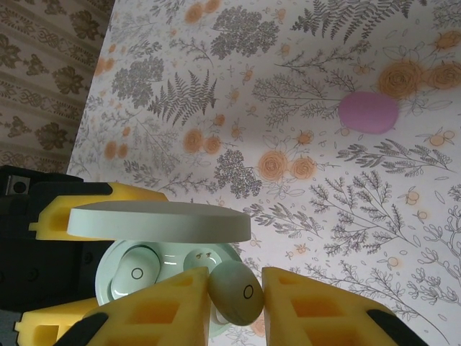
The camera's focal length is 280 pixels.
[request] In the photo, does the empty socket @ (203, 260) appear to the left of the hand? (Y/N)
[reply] Y
